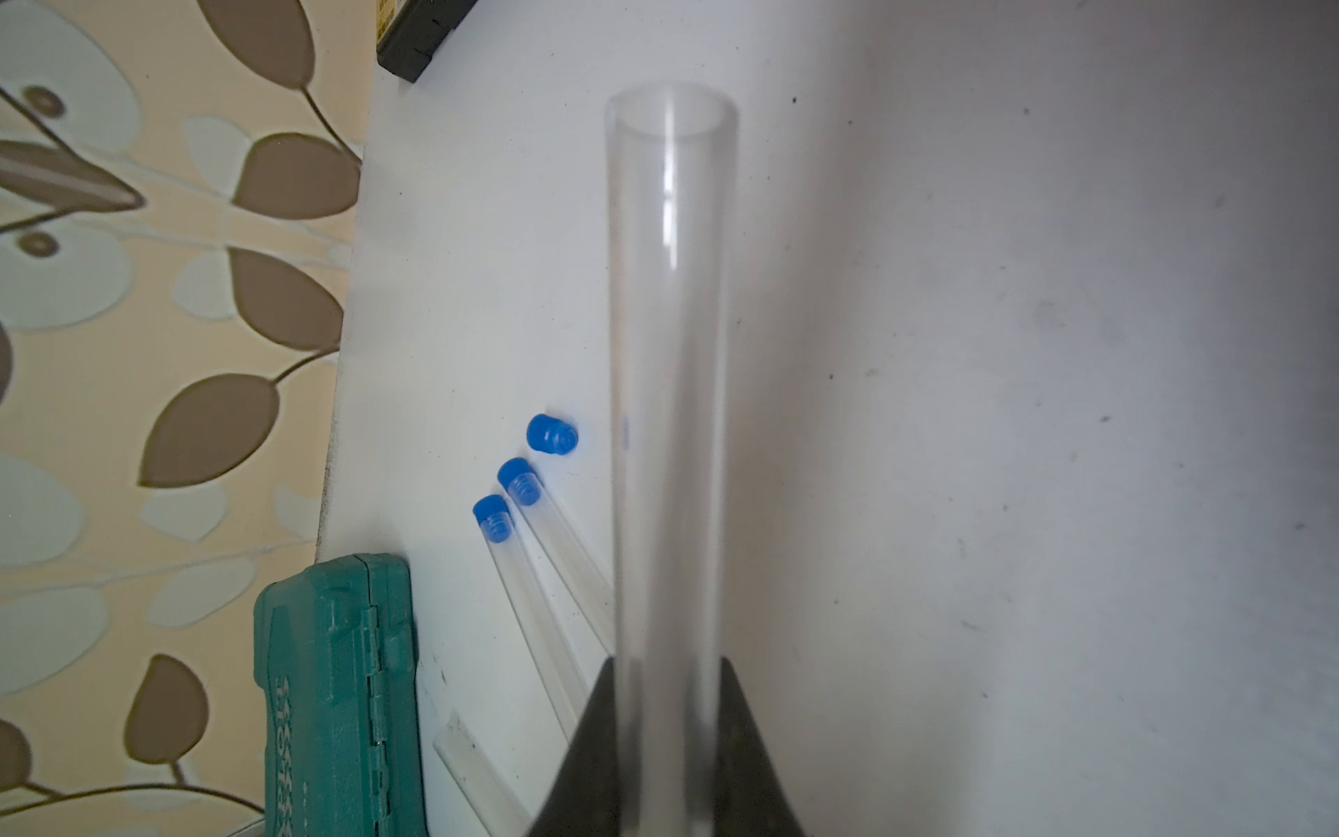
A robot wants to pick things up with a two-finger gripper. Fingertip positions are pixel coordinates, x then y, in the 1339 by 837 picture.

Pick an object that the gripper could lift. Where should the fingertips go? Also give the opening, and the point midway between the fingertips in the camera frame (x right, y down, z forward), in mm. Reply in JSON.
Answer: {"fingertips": [[554, 477], [566, 394]], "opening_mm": 36, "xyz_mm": [-50, 8, 216]}

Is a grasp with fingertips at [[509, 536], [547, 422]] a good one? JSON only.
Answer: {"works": false, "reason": "blocked"}

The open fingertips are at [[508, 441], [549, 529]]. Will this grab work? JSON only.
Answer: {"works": true}

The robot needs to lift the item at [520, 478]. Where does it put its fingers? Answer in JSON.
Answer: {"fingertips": [[510, 425], [546, 545]]}

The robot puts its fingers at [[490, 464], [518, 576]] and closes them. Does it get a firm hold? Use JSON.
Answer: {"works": true}

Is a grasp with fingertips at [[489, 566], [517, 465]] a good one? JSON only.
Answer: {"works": false, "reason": "blocked"}

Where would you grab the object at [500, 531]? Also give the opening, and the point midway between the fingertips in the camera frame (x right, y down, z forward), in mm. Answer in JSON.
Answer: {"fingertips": [[487, 476], [521, 562]], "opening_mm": 51, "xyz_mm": [-86, 49, 243]}

